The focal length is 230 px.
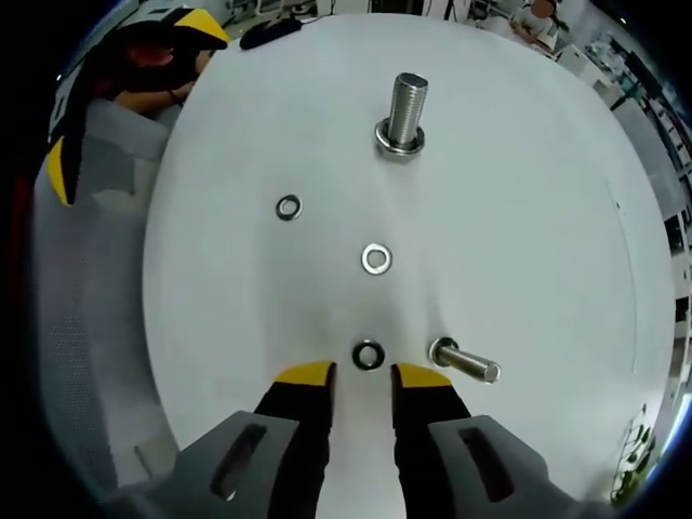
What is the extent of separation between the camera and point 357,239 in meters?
0.145

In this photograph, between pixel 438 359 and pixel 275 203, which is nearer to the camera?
pixel 438 359

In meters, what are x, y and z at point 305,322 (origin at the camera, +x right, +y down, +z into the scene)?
(-0.029, 0.036, 0.135)

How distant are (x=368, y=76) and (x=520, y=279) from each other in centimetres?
23.9

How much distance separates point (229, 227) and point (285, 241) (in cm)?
4.8

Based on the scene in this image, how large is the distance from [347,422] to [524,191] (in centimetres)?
22.5

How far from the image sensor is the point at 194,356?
0.131 meters

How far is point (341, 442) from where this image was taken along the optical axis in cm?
11.8

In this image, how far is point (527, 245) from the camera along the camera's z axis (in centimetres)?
14.1

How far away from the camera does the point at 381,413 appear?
122 mm

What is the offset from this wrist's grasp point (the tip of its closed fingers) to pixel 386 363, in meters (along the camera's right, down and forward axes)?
(0.016, -0.002, 0.003)

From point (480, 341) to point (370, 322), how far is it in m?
0.076

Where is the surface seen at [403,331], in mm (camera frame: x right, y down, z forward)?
(30, 40, 133)

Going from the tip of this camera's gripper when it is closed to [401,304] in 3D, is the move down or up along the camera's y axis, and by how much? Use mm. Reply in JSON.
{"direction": "up", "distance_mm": 38}

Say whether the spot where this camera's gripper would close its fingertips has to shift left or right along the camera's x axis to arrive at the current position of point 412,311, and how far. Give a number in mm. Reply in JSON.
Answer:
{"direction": "right", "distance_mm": 32}

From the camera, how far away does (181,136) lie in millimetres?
176

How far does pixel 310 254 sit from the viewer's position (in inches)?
5.64

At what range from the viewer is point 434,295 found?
5.37 inches

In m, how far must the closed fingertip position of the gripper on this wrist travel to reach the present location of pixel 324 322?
0.035

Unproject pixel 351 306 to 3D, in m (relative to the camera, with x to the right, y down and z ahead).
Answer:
(-0.001, 0.025, 0.136)

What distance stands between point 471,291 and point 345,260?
0.280 ft

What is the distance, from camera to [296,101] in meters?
0.174

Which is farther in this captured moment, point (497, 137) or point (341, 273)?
point (497, 137)

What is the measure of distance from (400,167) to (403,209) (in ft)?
0.115

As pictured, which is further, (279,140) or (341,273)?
(279,140)
